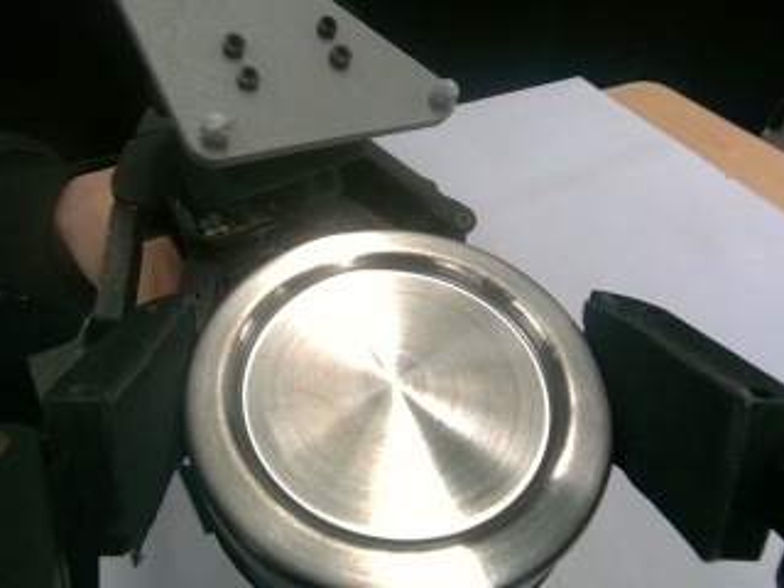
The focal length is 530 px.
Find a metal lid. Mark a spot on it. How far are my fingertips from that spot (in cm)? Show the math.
Where the fingertips would meet: pixel (384, 324), depth ≈ 11.2 cm
Metal lid: pixel (398, 420), depth ≈ 7.9 cm
Forward = object depth − fingertip depth = 7.9 − 11.2 = -3.3 cm
Right of the fingertips ≈ -0.1 cm
Down from the fingertips ≈ 1.2 cm
Distance = √(forward² + right² + down²) = √((-3.3)² + (-0.1)² + 1.2²) = 3.5 cm
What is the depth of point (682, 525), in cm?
7.3
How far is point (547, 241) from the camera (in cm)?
39.3
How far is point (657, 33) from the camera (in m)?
1.16
